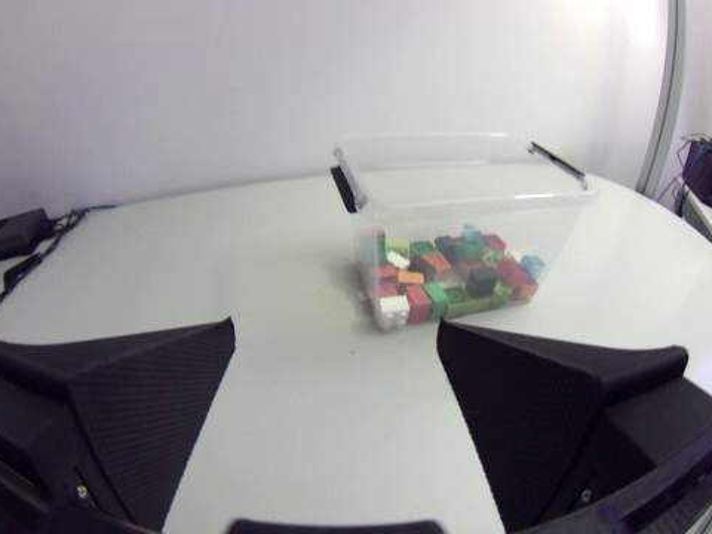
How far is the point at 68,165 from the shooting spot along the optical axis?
52.3 cm

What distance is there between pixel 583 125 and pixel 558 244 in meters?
0.792

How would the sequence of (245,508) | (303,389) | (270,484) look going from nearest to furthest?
1. (245,508)
2. (270,484)
3. (303,389)

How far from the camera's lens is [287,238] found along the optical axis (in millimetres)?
534

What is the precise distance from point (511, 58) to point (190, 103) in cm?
74.3

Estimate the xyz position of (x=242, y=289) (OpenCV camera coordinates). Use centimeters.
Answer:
(-15.3, 3.3, 43.8)

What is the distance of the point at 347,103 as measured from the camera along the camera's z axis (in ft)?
2.086

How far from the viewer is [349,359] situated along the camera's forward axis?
0.357 m

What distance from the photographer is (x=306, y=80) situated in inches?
23.04

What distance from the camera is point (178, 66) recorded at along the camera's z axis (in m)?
0.490

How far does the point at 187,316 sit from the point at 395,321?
261mm

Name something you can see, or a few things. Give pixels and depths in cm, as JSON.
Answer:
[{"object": "container", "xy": [467, 208], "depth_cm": 27.3}]

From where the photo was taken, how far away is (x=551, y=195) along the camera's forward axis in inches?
11.12

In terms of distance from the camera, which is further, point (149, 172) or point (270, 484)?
point (149, 172)

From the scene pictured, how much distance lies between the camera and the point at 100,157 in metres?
0.544

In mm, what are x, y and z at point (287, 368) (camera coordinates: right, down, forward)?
(-73, 110, 346)

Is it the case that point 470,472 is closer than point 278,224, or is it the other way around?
point 470,472

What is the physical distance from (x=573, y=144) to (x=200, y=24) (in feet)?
3.491
